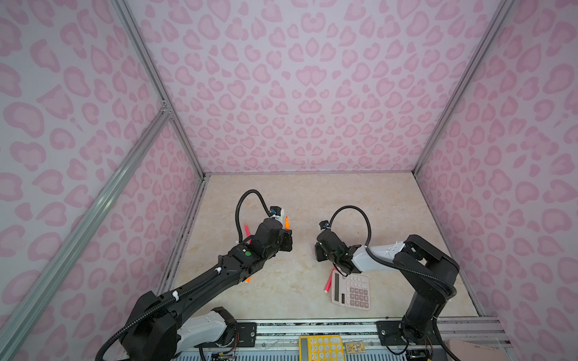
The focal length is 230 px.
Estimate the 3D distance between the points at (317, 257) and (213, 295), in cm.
42.7
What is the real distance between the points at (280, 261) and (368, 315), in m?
0.375
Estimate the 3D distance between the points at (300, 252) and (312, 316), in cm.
24.6
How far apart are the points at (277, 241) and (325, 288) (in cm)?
33.3
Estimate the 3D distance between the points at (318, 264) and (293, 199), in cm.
35.1
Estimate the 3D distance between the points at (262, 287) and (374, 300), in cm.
41.5
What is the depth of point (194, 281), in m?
0.486
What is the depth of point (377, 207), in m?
1.088
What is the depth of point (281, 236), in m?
0.729
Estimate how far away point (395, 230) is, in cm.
100.2
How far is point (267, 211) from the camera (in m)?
0.705
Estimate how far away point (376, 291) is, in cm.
83.7
